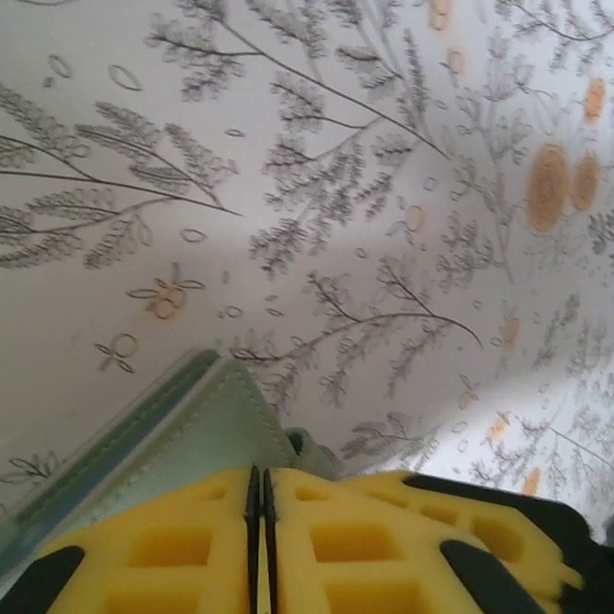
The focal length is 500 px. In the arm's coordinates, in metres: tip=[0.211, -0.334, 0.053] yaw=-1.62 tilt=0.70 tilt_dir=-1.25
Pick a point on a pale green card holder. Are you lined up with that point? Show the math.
Pale green card holder: at (204, 421)
Spot straight below the gripper: (194, 442)
Error right in the image ≈ 0.004 m
Error up in the image ≈ 0.004 m
Image right, in the arm's axes = (cos(yaw), sin(yaw)) = (cos(-1.62), sin(-1.62)) = (-0.049, -0.999)
Image up, in the arm's axes = (-sin(yaw), cos(yaw)) = (0.999, -0.049)
Move = error right × image right + error up × image up = 0.004 × (-0.049, -0.999) + 0.004 × (0.999, -0.049) = (0.004, -0.004) m
Target = tip + move = (0.211, -0.334) + (0.004, -0.004) = (0.215, -0.338) m
Distance to move = √(0.004² + (-0.004)²) = 0.006 m
Lined up (within 0.02 m)? 0.006 < 0.02, so yes
